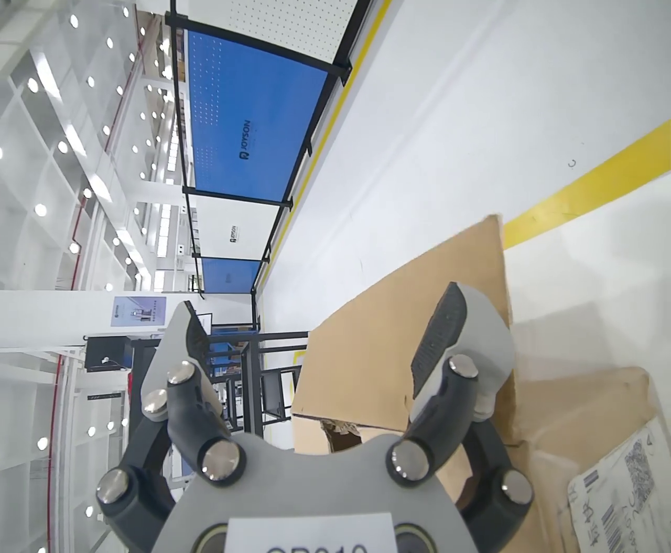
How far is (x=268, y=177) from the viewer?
99.81 inches

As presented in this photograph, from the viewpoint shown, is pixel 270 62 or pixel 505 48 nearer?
pixel 505 48

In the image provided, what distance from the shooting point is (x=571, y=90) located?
2.004ft

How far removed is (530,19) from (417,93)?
52.1 centimetres

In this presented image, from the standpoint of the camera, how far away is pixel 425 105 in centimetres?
110.6

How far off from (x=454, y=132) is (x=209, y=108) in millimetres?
1838

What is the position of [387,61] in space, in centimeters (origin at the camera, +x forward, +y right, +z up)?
(135.1, 31.8, 121.1)

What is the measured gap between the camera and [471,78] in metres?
0.885

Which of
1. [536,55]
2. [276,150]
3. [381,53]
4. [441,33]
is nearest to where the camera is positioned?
[536,55]

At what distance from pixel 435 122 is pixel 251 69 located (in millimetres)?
1438

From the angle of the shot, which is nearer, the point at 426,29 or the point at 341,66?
the point at 426,29

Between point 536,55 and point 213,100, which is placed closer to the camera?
point 536,55

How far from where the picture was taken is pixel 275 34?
153.1 cm

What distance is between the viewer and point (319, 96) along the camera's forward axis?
76.53 inches

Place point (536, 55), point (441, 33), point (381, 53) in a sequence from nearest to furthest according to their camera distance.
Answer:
point (536, 55) < point (441, 33) < point (381, 53)

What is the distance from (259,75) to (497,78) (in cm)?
163.3

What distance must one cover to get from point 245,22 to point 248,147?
915 mm

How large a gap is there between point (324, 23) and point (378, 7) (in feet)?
1.128

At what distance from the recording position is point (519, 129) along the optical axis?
74.3 cm

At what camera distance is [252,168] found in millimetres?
2423

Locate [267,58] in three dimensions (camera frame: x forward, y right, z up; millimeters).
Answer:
(1657, -440, 1504)

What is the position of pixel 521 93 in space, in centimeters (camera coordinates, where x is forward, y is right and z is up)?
(72.8, 59.1, 57.1)

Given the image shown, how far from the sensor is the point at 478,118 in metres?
0.869
